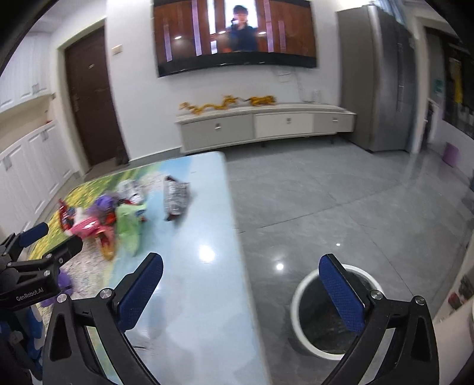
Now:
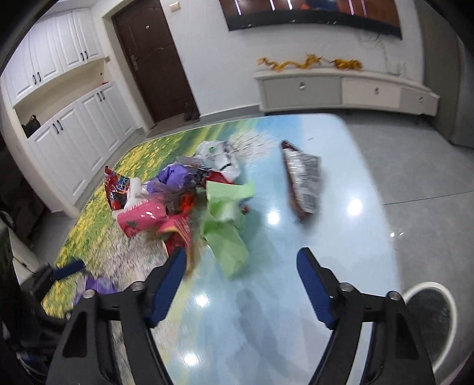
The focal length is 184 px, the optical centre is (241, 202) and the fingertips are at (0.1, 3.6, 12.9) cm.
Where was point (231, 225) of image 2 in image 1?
[132, 227]
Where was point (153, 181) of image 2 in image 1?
[91, 206]
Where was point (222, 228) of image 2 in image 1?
[128, 230]
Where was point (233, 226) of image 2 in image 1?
[134, 228]
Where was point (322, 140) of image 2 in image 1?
[203, 171]
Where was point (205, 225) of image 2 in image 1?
[119, 229]
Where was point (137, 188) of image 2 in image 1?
[81, 214]
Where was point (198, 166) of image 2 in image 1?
[117, 197]
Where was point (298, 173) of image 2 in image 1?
[170, 193]
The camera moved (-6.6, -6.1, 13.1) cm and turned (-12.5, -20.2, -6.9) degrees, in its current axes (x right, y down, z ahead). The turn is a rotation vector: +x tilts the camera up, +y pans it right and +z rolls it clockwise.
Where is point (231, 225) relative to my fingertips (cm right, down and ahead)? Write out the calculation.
Same point in image 1: (132, 227)
Lens distortion: too large to triangulate
Depth by eye: about 16.2 cm
Right of the camera = (x - centre x) * depth / focal length = (231 - 241) * 16.2 / 184 = -0.9 cm
Down from the camera = (y - centre y) * depth / focal length = (225 - 202) * 16.2 / 184 = 2.0 cm
Offset = (right, down, depth) - fingertips = (-0.9, 2.0, 16.2) - (0.1, 3.6, 12.9) = (-1.0, -1.6, 3.3) cm
Is that point where the fingertips would close? no
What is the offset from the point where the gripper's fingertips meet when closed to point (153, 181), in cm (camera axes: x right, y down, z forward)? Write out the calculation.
Same point in image 1: (91, 206)
Lens distortion: too large to triangulate
Depth by eye: about 21.5 cm
Right of the camera: about -11.3 cm
Down from the camera: about -2.7 cm
Offset = (right, down, depth) - fingertips = (-11.3, -2.7, 21.5) - (0.1, 3.6, 12.9) = (-11.4, -6.3, 8.6) cm
Is that point where the fingertips would close? no
